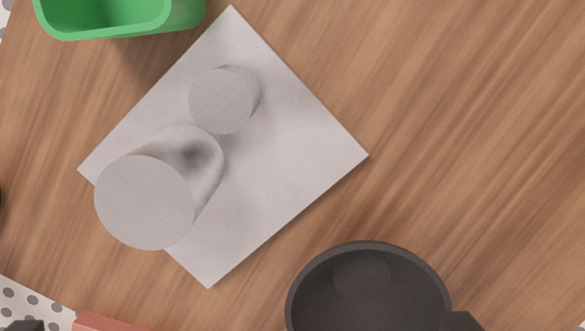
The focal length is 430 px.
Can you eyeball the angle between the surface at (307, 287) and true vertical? Roughly 31 deg.
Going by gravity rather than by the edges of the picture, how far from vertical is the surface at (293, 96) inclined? Roughly 90 deg.
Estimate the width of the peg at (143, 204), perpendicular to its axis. Roughly 49 millimetres.
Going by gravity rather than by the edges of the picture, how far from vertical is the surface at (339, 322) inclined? Roughly 35 deg.
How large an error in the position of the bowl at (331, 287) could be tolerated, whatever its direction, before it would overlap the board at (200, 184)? Roughly 29 millimetres.
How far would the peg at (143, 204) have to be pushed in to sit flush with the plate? Roughly 65 millimetres.
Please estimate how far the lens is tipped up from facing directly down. Roughly 18 deg.
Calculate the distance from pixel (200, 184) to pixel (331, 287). Roughly 129 millimetres.
